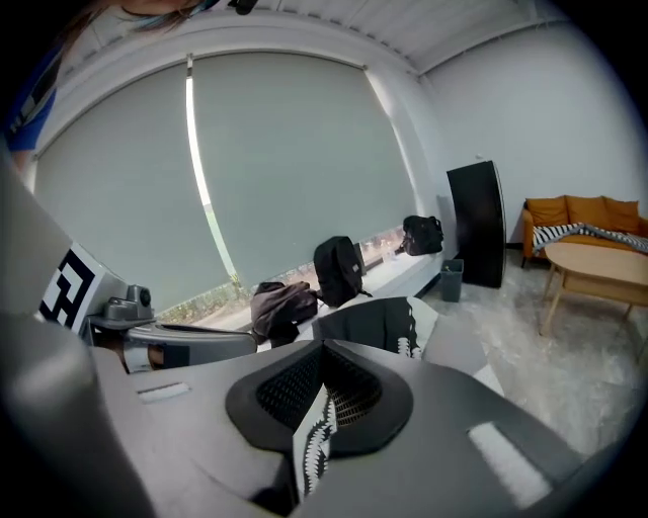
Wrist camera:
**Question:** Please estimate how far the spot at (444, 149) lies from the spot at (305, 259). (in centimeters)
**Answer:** I get 215.7 cm.

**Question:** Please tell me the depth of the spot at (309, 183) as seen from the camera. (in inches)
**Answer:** Its depth is about 35.2 in.

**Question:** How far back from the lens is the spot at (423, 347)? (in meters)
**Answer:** It's 0.533 m away.

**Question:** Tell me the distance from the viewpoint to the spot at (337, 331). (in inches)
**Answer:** About 24.2 in from the camera.

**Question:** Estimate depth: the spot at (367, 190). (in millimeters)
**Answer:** About 1100 mm.

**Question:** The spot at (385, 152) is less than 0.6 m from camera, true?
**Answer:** Nope

